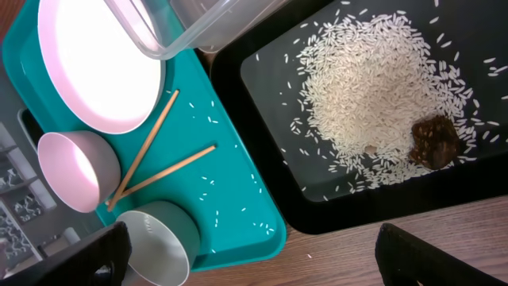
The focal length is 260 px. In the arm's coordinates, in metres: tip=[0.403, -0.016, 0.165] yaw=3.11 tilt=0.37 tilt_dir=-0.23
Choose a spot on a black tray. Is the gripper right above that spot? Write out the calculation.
Black tray: pixel (468, 183)
Going straight down, the gripper lands at: (316, 121)
Offset right in the image ≈ 0.126 m
Offset up in the image ≈ -0.038 m
Image right, in the arm's axes = (cos(yaw), sin(yaw)) = (cos(3.11), sin(3.11)) = (-1.000, 0.032)
Image up, in the arm's axes = (-sin(yaw), cos(yaw)) = (-0.032, -1.000)
Move = offset right * image right + offset up * image up = 0.126 * (-1.000, 0.032) + (-0.038) * (-0.032, -1.000) = (-0.125, 0.042) m
Goal = tip + move = (0.403, -0.016) + (-0.125, 0.042) = (0.278, 0.026) m
Distance to move = sqrt((-0.125)^2 + 0.042^2) = 0.132 m
Lined up (within 0.02 m)? 0.132 >= 0.02, so no
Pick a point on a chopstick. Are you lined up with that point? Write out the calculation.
Chopstick: pixel (164, 112)
Going straight down, the gripper lands at: (316, 121)
Offset right in the image ≈ -0.173 m
Offset up in the image ≈ -0.006 m, ignoring height (the point only appears above the landing spot because of the viewpoint)
Image right, in the arm's axes = (cos(yaw), sin(yaw)) = (cos(3.11), sin(3.11)) = (-1.000, 0.032)
Image up, in the arm's axes = (-sin(yaw), cos(yaw)) = (-0.032, -1.000)
Move = offset right * image right + offset up * image up = -0.173 * (-1.000, 0.032) + (-0.006) * (-0.032, -1.000) = (0.173, 0.000) m
Goal = tip + move = (0.403, -0.016) + (0.173, 0.000) = (0.576, -0.016) m
Distance to move = sqrt(0.173^2 + 0.000^2) = 0.173 m
Lined up (within 0.02 m)? 0.173 >= 0.02, so no
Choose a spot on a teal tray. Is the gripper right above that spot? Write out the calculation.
Teal tray: pixel (236, 243)
Going straight down, the gripper lands at: (316, 121)
Offset right in the image ≈ -0.086 m
Offset up in the image ≈ -0.173 m
Image right, in the arm's axes = (cos(yaw), sin(yaw)) = (cos(3.11), sin(3.11)) = (-1.000, 0.032)
Image up, in the arm's axes = (-sin(yaw), cos(yaw)) = (-0.032, -1.000)
Move = offset right * image right + offset up * image up = -0.086 * (-1.000, 0.032) + (-0.173) * (-0.032, -1.000) = (0.092, 0.170) m
Goal = tip + move = (0.403, -0.016) + (0.092, 0.170) = (0.495, 0.154) m
Distance to move = sqrt(0.092^2 + 0.170^2) = 0.193 m
Lined up (within 0.02 m)? 0.193 >= 0.02, so no
